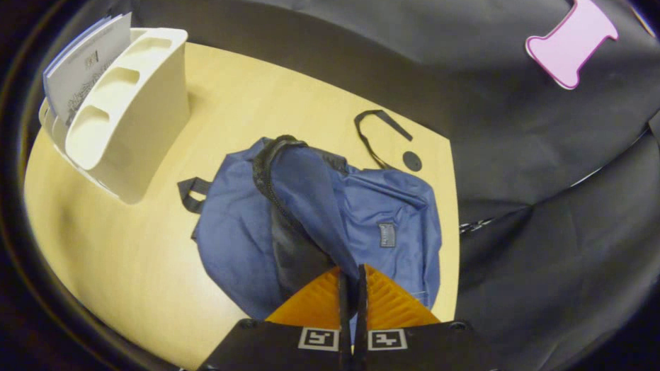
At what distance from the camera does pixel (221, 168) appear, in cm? The depth is 32.8 centimeters.
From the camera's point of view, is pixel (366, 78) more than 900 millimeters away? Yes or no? no
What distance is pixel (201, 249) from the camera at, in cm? Estimated at 27.3 centimeters.
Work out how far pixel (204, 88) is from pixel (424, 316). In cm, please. About 54.3 centimeters apart.
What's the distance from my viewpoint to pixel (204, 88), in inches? About 16.1 inches from the camera.
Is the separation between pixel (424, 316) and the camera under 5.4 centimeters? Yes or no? no
